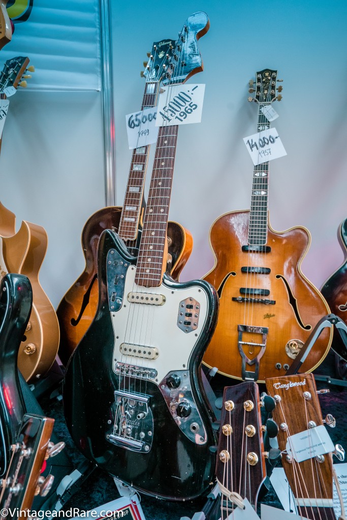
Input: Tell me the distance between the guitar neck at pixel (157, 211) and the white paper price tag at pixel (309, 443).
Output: The segment joining the guitar neck at pixel (157, 211) and the white paper price tag at pixel (309, 443) has a length of 54.9 cm.
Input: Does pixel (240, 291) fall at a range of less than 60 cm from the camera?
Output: No.
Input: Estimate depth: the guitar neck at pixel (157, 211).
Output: In this image, the depth of the guitar neck at pixel (157, 211) is roughly 85.6 cm.
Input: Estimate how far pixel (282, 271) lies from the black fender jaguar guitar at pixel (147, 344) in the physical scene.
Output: The black fender jaguar guitar at pixel (147, 344) and pixel (282, 271) sit about 45.6 cm from each other.
